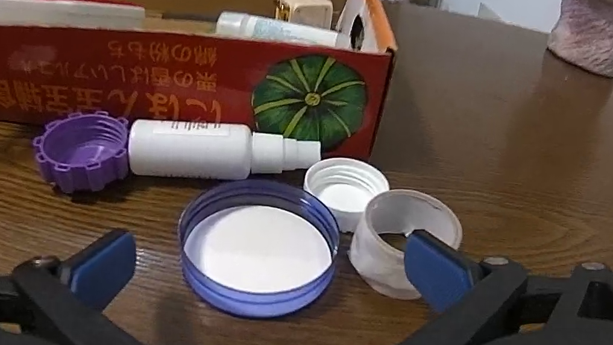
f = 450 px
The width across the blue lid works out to 3 inches.
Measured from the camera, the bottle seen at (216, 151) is 8 inches away.
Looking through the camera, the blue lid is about 7 inches away.
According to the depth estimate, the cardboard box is 9 inches from the camera.
